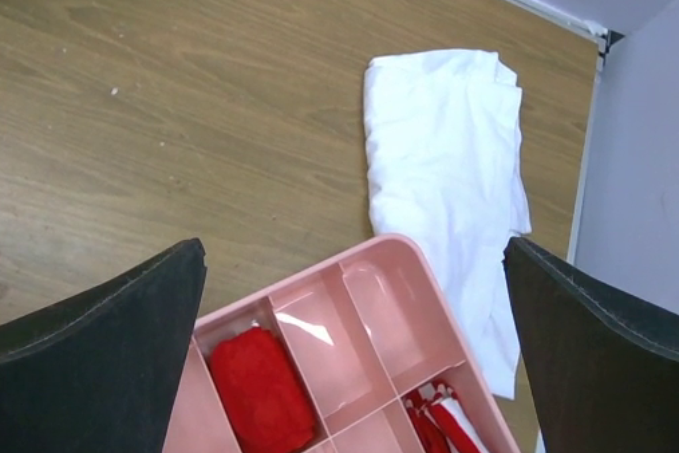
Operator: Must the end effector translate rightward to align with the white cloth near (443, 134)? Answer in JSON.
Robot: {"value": true}
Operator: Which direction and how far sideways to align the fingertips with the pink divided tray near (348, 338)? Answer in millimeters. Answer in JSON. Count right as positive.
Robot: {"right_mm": -16}
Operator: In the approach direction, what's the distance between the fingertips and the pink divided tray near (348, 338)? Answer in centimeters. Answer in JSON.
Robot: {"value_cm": 11.2}
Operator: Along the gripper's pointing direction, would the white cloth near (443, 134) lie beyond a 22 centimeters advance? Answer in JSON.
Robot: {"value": true}
